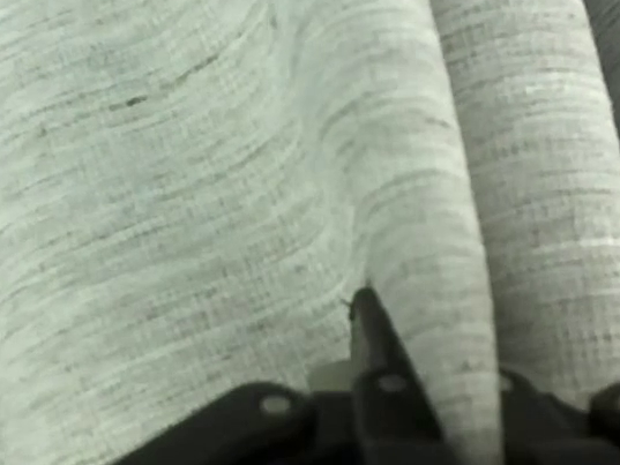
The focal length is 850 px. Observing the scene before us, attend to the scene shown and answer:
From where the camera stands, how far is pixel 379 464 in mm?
101

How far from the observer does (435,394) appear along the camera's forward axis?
0.131m

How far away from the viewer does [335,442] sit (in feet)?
0.403

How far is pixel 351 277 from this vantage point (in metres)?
0.158

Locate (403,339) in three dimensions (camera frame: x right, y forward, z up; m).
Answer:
(0.015, 0.143, -0.018)

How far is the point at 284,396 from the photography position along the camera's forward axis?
122 mm

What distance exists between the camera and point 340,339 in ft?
0.537

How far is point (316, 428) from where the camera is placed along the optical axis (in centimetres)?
12.4

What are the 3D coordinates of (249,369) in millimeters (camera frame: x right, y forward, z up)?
(-12, 167, -27)

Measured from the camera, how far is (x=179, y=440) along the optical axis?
0.111m

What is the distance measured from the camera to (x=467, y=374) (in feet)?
0.430
